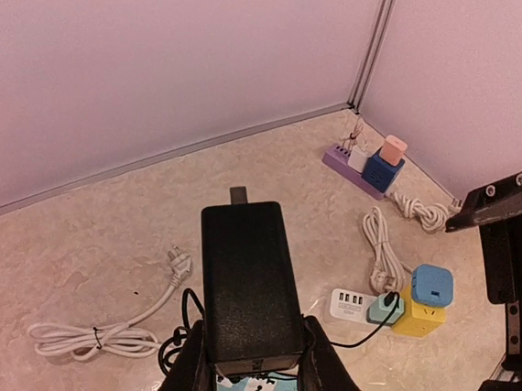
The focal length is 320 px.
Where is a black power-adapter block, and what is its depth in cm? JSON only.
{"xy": [253, 312], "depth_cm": 8.0}
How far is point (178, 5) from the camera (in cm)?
48.7
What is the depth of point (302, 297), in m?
0.469
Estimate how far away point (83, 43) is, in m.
0.440
